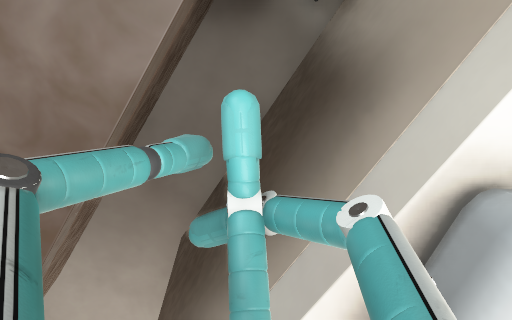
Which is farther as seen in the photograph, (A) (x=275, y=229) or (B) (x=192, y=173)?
(B) (x=192, y=173)

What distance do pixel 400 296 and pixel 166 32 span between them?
0.253m

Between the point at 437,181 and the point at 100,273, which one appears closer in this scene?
the point at 437,181

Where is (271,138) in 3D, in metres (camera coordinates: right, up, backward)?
(0.034, 0.048, -0.803)

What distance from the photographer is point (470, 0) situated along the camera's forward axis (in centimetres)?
37.5

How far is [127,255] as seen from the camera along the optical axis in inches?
50.00

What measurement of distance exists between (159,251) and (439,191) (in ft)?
3.704

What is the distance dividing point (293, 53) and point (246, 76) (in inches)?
5.82

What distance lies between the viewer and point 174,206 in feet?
3.937

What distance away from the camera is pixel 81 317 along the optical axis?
1.373m

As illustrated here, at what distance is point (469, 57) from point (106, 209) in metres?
1.140

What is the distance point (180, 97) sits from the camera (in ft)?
3.482

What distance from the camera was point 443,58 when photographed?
0.362m

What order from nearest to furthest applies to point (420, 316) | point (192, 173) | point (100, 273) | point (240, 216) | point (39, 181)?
point (420, 316)
point (39, 181)
point (240, 216)
point (192, 173)
point (100, 273)

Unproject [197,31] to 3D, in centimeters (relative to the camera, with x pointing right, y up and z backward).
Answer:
(-16.1, 35.3, -99.3)

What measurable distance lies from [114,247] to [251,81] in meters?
0.744

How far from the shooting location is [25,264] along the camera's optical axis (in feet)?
0.213

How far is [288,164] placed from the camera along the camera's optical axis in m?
0.609

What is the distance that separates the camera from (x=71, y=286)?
51.81 inches

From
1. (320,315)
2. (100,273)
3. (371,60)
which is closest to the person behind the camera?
(320,315)

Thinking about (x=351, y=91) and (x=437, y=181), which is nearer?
(x=437, y=181)

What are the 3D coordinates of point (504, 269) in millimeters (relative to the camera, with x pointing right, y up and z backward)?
(158, -69, -230)

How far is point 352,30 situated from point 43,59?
1.867 ft
